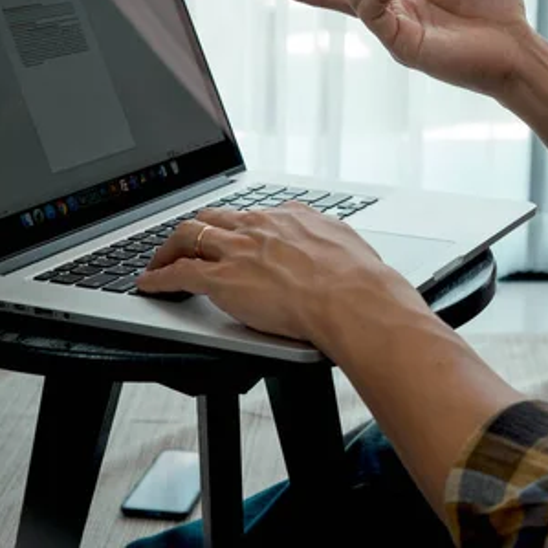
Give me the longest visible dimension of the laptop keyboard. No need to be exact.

0.3 meters

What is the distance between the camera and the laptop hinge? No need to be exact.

1.6 meters

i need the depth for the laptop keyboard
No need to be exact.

1.6 meters

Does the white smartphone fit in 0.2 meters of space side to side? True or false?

true

